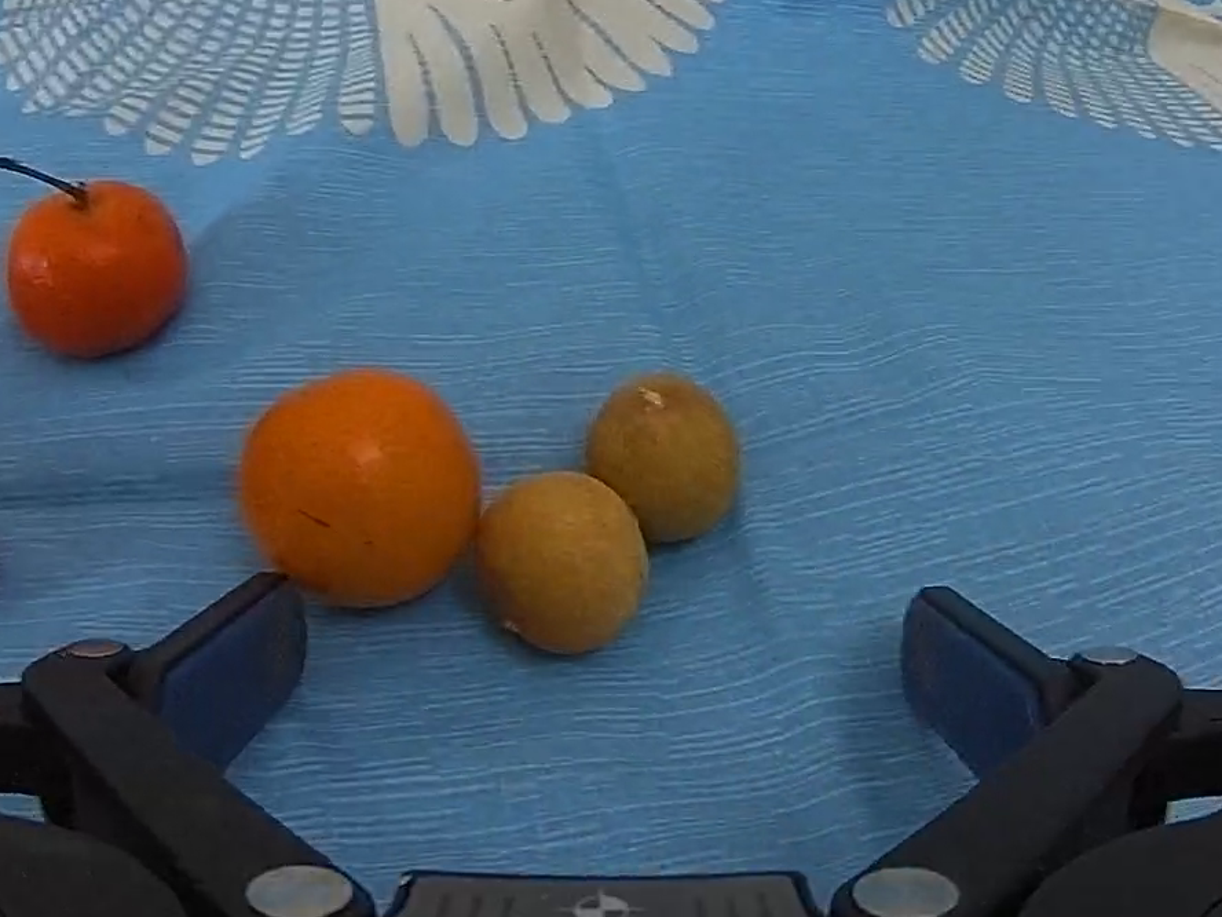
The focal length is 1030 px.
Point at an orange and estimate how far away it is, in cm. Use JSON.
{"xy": [359, 477], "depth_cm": 14.0}
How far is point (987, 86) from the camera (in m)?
0.306
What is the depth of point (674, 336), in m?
0.202
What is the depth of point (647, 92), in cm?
27.6
